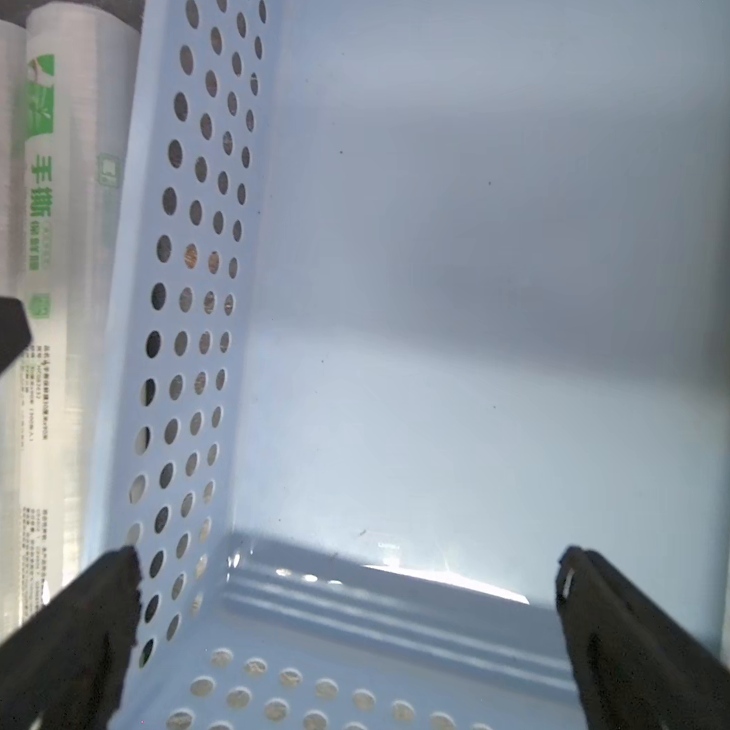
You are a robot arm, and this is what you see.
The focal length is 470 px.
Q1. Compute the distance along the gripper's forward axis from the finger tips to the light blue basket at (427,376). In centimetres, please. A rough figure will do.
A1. 10 cm

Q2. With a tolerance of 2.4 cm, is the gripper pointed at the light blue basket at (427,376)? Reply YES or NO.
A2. NO

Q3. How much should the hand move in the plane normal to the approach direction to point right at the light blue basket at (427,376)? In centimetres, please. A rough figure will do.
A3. 3 cm to the right, 2 cm down

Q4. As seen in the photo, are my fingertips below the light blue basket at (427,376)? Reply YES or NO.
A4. YES

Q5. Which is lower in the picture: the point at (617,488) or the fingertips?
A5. the fingertips

